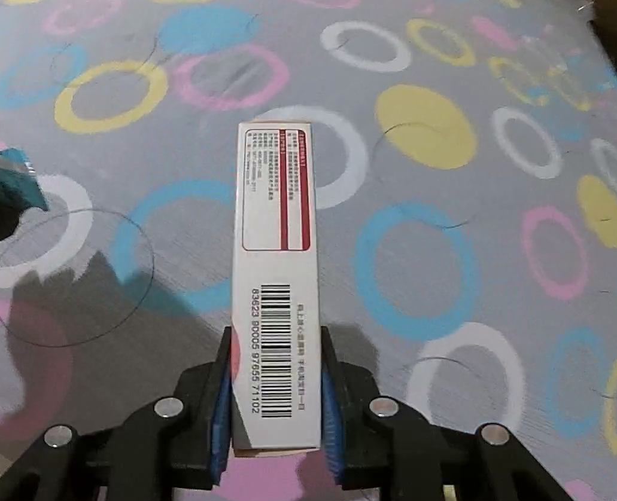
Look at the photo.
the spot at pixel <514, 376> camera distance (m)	0.243
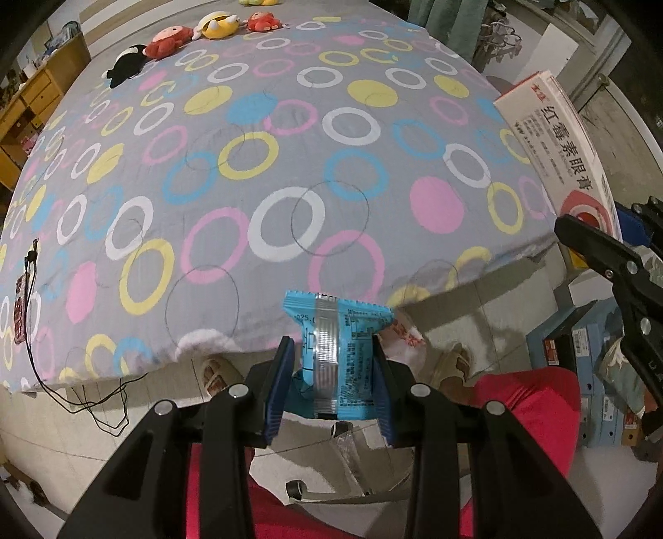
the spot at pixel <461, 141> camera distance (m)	0.410
